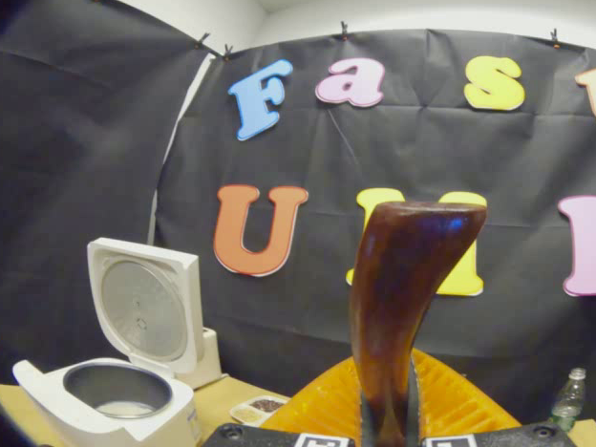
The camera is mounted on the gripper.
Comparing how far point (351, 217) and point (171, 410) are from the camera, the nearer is point (171, 410).
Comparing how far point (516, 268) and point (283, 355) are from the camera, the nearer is point (516, 268).
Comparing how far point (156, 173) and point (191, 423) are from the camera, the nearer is point (191, 423).
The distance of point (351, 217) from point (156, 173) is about 71.6 cm.
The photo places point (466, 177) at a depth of 72.5 cm.
